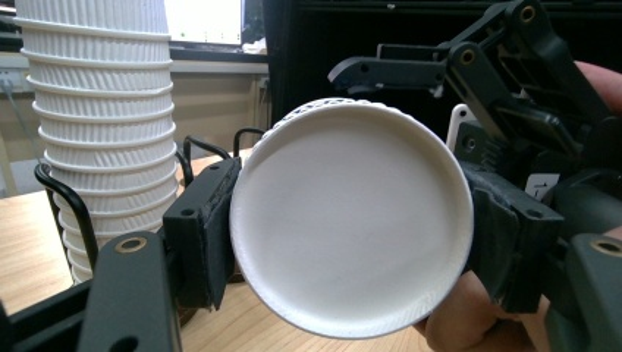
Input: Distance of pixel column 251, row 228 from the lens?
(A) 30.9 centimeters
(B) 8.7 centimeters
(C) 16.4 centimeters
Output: B
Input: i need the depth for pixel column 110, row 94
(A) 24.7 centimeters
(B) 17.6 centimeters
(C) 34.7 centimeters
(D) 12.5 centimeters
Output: B
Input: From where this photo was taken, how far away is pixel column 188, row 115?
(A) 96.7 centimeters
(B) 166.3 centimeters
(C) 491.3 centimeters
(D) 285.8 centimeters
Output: B
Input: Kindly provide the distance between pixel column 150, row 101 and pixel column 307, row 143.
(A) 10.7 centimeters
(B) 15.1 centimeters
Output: B
